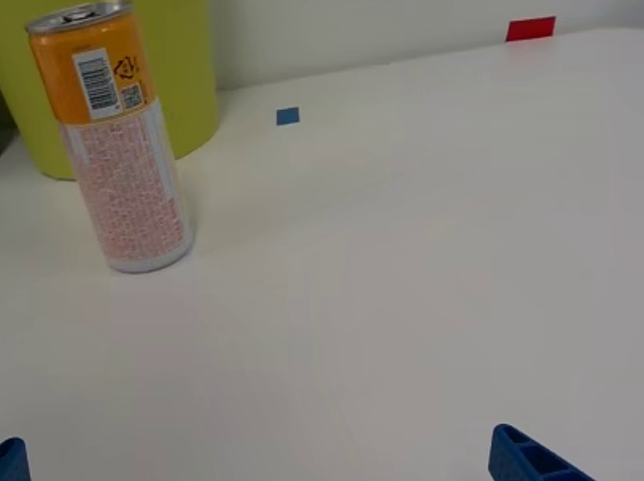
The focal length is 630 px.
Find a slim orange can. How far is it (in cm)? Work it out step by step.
Location: (115, 137)
Opposite edges: (76, 5), (149, 270)
Size in the image = √((149 − 76)² + (270 − 5)²) = 275 px
Real size ≈ 13.9 cm
Depth = focal length × real size ÷ size in the image = 630 × 13.9 ÷ 275 = 31.8 cm
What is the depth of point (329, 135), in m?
0.465
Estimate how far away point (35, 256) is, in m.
0.382
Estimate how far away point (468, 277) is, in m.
0.292
